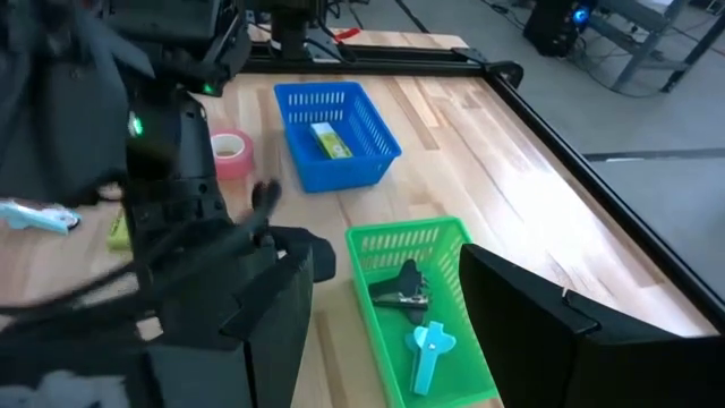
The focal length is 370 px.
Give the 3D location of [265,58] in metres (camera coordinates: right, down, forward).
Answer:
(-0.149, -0.225, 0.576)

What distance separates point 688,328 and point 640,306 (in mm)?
47

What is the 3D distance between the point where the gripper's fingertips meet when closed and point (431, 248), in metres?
0.260

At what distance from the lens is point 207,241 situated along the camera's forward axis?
0.620 feet

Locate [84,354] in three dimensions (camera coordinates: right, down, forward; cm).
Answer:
(-2.6, 1.4, 3.4)

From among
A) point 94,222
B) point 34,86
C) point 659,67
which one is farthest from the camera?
point 659,67

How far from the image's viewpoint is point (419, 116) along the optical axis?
57.0cm

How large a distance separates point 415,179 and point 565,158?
25.2 centimetres

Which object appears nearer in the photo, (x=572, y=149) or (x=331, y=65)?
(x=572, y=149)

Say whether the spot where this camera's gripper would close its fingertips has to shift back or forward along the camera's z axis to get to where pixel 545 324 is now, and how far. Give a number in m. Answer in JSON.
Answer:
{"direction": "back", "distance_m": 0.043}

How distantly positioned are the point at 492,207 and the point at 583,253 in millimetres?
114

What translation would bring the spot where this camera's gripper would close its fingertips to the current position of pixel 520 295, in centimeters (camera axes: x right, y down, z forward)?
(2.2, 0.0, -3.5)

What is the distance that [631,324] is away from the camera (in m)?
0.062

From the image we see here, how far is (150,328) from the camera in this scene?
0.904 feet

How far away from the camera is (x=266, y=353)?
0.216 feet

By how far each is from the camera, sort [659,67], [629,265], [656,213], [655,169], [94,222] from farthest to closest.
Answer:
[659,67] > [655,169] > [656,213] > [629,265] > [94,222]

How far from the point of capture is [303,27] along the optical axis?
0.558 m

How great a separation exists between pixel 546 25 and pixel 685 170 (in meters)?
1.721

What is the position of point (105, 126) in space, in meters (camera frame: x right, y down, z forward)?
(-0.091, -0.027, 0.131)

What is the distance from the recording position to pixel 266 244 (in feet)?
0.674

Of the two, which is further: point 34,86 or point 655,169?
point 655,169

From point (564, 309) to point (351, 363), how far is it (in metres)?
0.257

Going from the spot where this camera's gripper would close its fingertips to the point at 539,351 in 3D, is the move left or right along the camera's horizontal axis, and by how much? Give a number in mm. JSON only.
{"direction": "right", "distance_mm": 23}

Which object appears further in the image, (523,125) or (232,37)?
(523,125)

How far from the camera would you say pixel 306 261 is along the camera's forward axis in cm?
9.4

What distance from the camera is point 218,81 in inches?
7.85

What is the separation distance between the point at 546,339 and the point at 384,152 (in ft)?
1.226
